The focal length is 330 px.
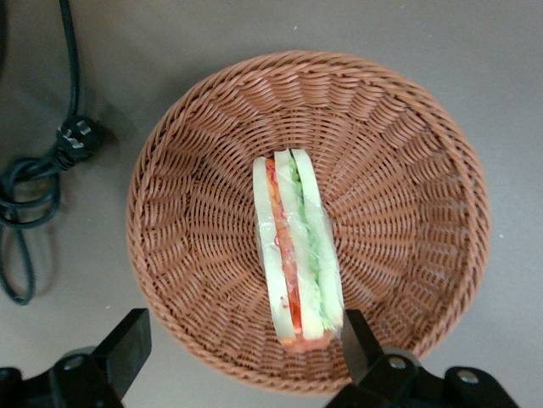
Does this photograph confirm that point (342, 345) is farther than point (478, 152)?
No

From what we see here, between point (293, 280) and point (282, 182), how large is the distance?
78 millimetres

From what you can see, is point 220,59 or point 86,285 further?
point 86,285

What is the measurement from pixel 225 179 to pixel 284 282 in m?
0.124

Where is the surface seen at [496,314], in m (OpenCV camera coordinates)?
(0.224, 0.107, 0.329)

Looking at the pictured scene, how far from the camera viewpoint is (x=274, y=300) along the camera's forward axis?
21.2 cm

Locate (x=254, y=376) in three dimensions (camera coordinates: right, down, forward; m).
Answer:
(-0.017, 0.155, 0.303)

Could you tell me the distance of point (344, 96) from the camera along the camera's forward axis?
0.844 feet

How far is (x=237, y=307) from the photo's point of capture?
0.334m

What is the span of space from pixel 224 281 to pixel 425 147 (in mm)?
218

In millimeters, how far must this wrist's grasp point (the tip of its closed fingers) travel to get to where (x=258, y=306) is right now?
175

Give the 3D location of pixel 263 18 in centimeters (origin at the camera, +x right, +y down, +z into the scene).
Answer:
(-0.9, -16.3, 28.1)

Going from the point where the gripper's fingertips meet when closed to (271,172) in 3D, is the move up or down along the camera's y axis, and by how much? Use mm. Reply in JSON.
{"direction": "up", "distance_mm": 81}

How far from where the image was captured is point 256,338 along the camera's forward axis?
327mm

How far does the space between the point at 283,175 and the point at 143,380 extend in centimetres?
30.5

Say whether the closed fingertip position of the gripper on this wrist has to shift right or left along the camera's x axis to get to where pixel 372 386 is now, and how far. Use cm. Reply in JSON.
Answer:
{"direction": "right", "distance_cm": 4.0}

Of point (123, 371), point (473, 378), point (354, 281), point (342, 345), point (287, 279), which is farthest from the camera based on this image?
point (354, 281)

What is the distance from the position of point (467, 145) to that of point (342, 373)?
0.721 ft

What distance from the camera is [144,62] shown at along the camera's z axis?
297 millimetres

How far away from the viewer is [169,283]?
0.998 feet

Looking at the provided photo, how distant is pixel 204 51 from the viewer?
0.955 ft

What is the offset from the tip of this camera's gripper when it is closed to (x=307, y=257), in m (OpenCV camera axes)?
(0.035, -0.019, 0.060)

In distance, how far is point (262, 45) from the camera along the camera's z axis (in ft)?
0.939

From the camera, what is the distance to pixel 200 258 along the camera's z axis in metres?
0.324

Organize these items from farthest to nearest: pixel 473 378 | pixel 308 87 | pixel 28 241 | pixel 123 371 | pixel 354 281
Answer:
pixel 28 241
pixel 354 281
pixel 308 87
pixel 123 371
pixel 473 378

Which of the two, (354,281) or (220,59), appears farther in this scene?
(354,281)

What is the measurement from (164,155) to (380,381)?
22.7cm
